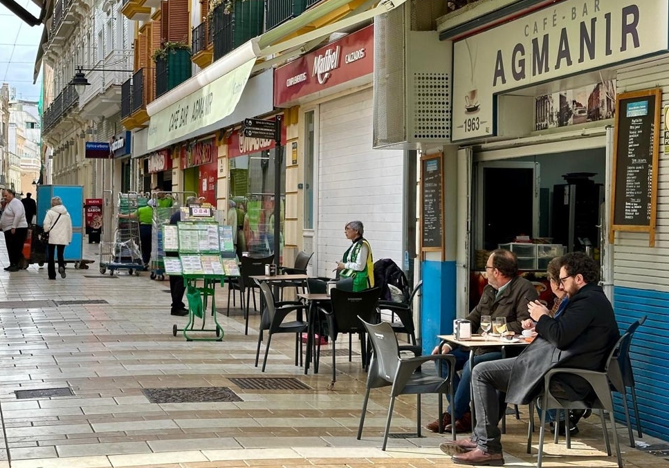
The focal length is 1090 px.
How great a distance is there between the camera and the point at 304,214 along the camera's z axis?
727 inches

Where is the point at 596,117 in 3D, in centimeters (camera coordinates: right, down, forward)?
(218, -97, 903)

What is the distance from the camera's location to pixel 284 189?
1976 cm

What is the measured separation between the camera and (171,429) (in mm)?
7775

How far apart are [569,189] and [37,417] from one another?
5.38m

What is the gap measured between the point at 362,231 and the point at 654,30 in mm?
4955

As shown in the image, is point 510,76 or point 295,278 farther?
point 295,278

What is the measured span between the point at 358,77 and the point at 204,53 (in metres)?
8.84

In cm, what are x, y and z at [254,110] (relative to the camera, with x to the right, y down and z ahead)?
(-147, -229, 2011)

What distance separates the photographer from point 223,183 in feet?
78.2

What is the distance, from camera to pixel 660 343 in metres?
7.79

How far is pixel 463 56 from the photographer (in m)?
10.8

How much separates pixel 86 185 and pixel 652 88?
138 feet

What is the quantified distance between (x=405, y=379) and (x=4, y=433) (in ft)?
9.29

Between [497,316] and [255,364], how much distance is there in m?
3.55

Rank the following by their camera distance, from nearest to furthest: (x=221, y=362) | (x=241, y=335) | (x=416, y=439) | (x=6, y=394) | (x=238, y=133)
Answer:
(x=416, y=439), (x=6, y=394), (x=221, y=362), (x=241, y=335), (x=238, y=133)

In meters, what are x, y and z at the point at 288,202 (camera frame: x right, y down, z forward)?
(-0.81, -0.56, 18.99)

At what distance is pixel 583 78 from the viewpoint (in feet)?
29.0

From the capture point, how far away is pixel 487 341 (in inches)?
299

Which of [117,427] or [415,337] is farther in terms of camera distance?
[415,337]

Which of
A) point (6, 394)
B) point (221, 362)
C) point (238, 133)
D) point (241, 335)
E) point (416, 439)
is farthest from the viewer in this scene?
point (238, 133)

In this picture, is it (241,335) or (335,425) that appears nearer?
(335,425)

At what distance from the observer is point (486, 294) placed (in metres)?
8.62
